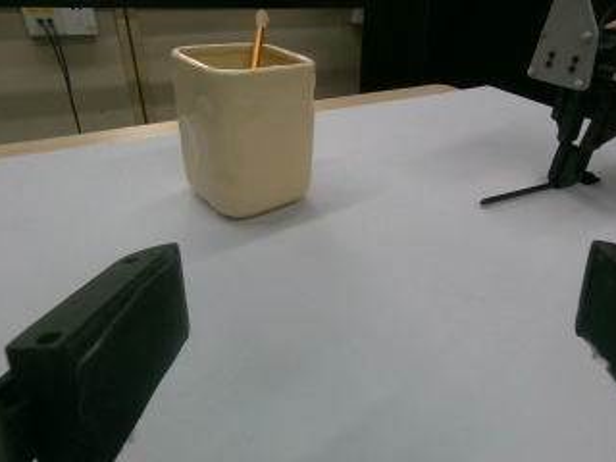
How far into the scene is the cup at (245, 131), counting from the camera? 27.8 cm
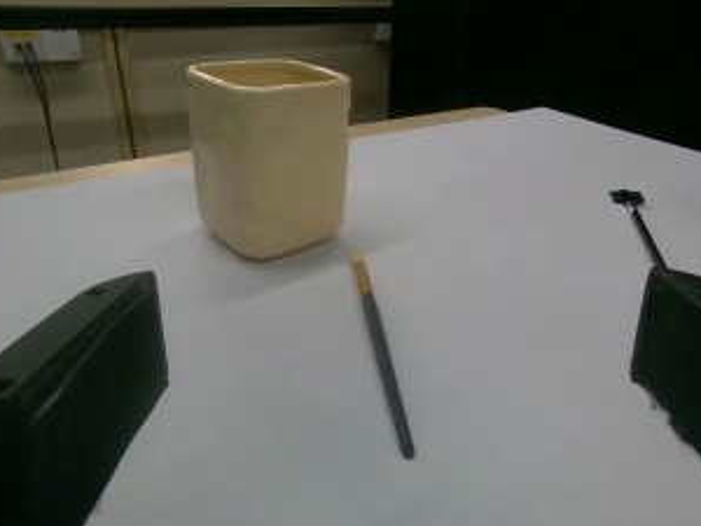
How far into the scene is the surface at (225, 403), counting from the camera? 22.5 cm
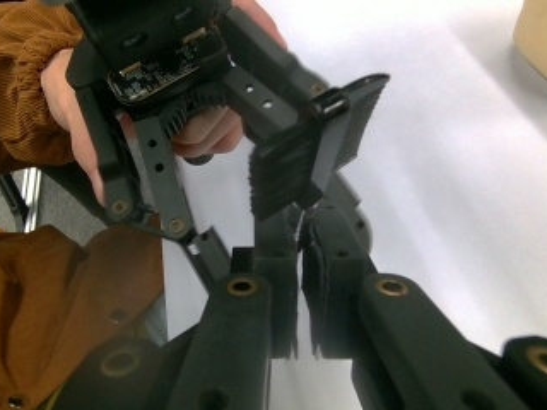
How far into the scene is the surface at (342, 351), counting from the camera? 8.2 cm
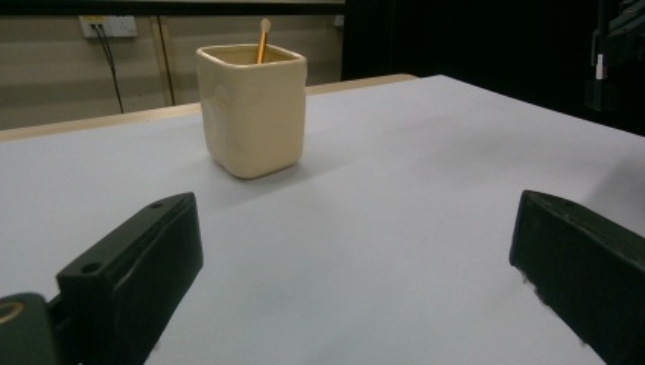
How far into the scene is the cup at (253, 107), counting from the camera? 28.0 cm
